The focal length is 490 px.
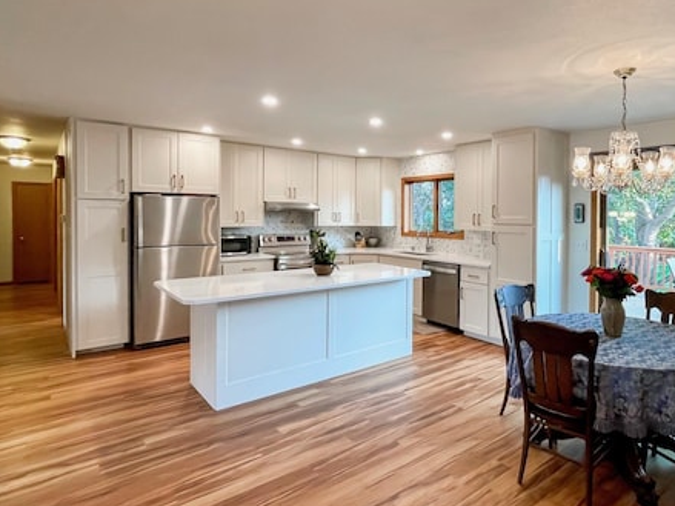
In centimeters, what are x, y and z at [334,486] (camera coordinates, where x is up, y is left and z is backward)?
(-123, 1, -253)

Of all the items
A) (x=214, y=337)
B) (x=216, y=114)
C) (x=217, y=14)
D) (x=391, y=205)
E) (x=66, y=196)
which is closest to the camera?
(x=217, y=14)

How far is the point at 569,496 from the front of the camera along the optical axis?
7.62 ft

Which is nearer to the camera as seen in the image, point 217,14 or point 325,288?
point 217,14

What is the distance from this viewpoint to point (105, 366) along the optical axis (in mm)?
4730

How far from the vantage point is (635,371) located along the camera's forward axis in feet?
6.93

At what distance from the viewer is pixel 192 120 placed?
492cm

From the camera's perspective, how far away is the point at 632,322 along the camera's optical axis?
295cm

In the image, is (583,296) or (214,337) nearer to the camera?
(214,337)

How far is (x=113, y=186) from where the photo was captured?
17.0ft

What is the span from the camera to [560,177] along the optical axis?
4.93m

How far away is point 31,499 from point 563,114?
4525 millimetres

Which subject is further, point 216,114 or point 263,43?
point 216,114

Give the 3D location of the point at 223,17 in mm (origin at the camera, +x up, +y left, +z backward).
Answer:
(1104, 522, -2421)

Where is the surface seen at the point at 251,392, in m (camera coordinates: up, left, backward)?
(-1.06, 0.64, -3.74)

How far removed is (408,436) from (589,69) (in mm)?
2552

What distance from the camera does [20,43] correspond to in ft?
9.58

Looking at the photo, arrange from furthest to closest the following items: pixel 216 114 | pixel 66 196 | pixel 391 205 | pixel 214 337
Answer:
1. pixel 391 205
2. pixel 66 196
3. pixel 216 114
4. pixel 214 337

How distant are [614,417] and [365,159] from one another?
18.3ft

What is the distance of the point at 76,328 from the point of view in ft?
16.6

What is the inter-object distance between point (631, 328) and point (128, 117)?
4.60m

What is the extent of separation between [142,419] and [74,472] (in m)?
0.70

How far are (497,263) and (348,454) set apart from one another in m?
3.06
